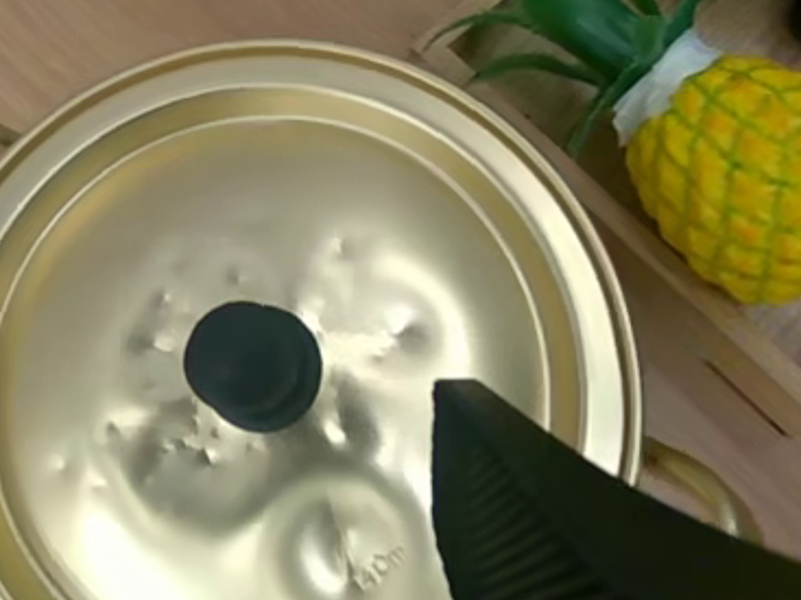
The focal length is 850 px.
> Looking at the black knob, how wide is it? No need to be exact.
The black knob has a width of 24 mm.
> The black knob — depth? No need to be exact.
In this image, the depth of the black knob is roughly 170 mm.
